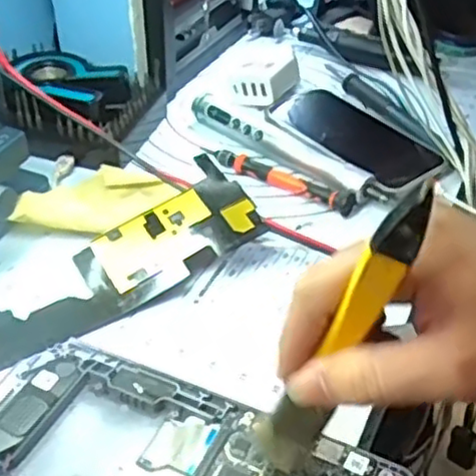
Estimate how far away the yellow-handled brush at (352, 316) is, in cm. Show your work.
Edges: (434, 182), (264, 456)
Physical span parallel to the image plane ≈ 12.4 cm
Span in pixels = √((434 − 264)² + (456 − 182)²) = 322 px
Focal length ≈ 700 px
Distance = focal length × physical span ÷ span in pixels = 700 × 12.4 ÷ 322 = 27.0 cm
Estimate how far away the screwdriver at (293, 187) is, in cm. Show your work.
Edges: (215, 151), (354, 207)
Physical span parallel to the image plane ≈ 11.2 cm
Span in pixels = √((354 − 215)² + (207 − 151)²) = 150 px
Distance = focal length × physical span ÷ span in pixels = 700 × 11.2 ÷ 150 = 52.3 cm
